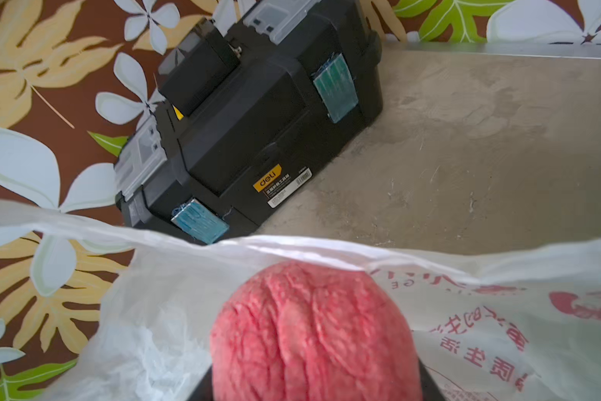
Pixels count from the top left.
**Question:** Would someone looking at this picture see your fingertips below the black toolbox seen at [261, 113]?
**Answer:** Yes.

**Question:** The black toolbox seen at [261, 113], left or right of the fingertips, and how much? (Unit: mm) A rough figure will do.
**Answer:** Roughly 38 mm left for the black toolbox seen at [261, 113].

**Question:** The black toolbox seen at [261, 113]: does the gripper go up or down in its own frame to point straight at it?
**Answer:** In gripper coordinates, pointing straight at the black toolbox seen at [261, 113] requires the gripper to move up.

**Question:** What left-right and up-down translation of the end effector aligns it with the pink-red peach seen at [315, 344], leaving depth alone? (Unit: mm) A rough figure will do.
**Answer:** You'd go 7 mm right and 30 mm up.

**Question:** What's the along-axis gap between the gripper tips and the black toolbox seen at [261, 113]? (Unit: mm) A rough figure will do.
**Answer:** Around 284 mm to go.

